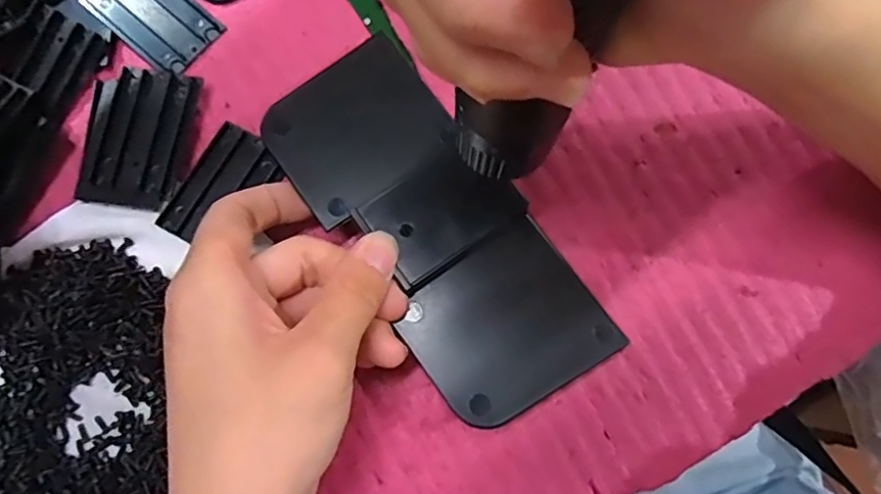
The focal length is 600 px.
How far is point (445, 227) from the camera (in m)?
0.233
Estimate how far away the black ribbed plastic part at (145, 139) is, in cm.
25.9
